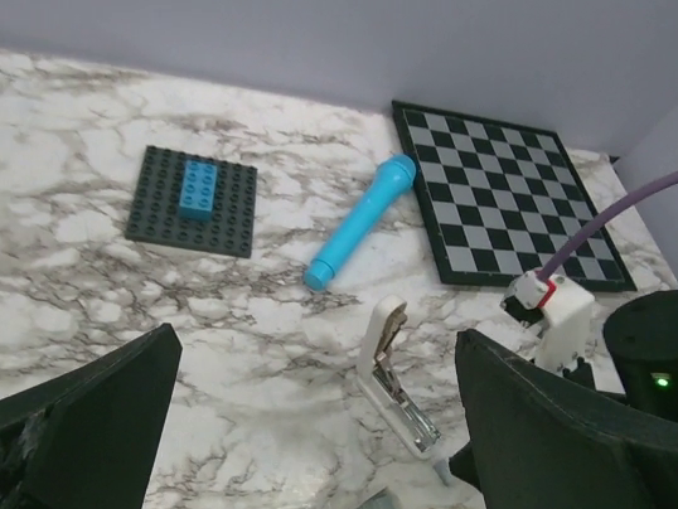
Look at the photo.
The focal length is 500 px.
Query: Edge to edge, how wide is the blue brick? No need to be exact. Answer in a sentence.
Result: It measures about 3 cm.
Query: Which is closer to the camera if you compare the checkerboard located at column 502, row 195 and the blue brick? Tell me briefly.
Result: The blue brick.
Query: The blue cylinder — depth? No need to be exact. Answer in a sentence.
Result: I'd estimate 62 cm.
